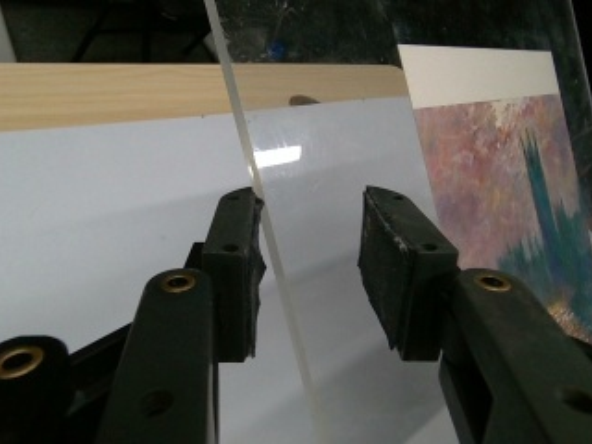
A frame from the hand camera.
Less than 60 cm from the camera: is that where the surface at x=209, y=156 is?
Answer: Yes
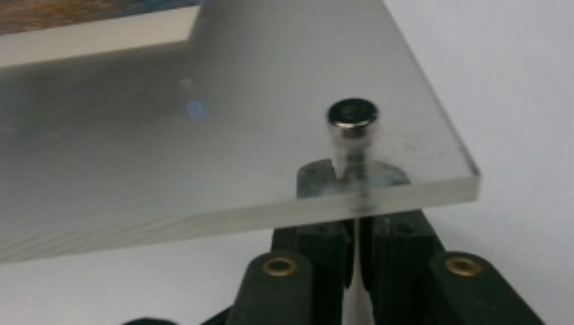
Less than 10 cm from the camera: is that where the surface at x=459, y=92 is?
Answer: No
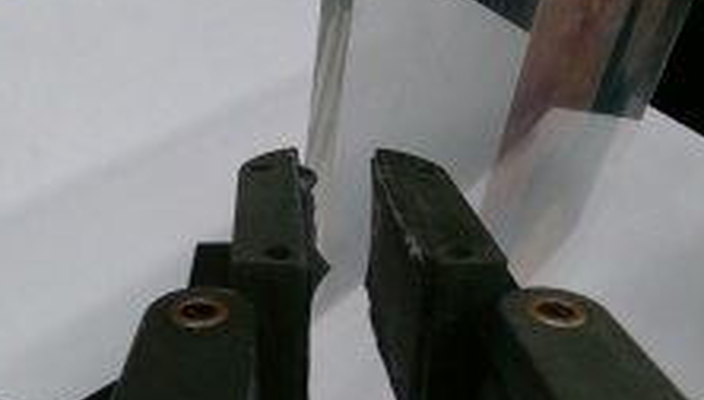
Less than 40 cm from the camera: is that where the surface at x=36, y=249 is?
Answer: Yes
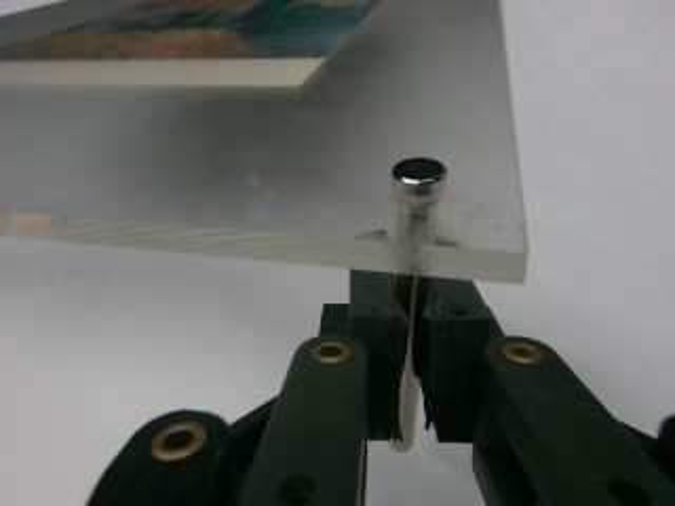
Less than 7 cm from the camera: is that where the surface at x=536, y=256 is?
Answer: No
